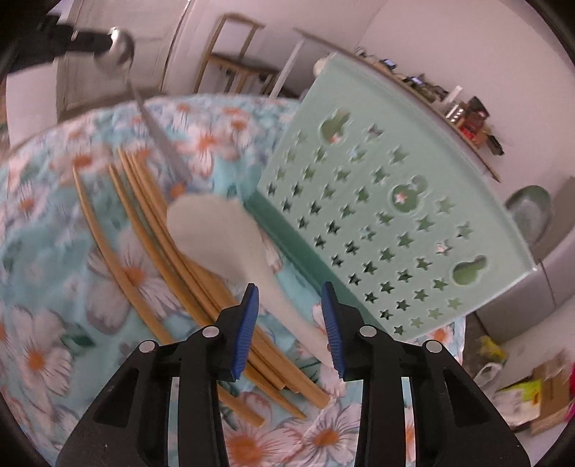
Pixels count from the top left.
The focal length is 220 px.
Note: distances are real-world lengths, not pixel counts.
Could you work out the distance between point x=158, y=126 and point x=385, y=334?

26.0 centimeters

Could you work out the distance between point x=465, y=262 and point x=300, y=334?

11.4 centimeters

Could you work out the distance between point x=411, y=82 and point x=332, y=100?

127.6 centimeters

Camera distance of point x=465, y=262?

9.9 centimeters

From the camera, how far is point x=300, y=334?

13.6 centimeters

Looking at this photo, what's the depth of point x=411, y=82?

89.1 centimeters

